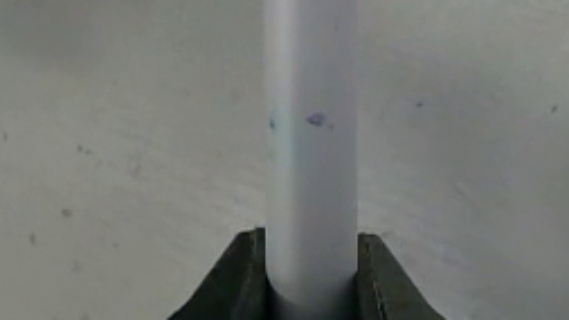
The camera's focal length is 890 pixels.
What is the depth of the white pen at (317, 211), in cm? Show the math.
Real size ≈ 1.1 cm
Opposite edges: (268, 211), (356, 211)
Size in pixels = 356 − 268 = 88 px
Depth = focal length × real size / size in pixels = 890 × 1.1 / 88 = 11.1 cm
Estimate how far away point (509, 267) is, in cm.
21.5
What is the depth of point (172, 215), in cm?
25.2
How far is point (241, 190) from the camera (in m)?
0.24
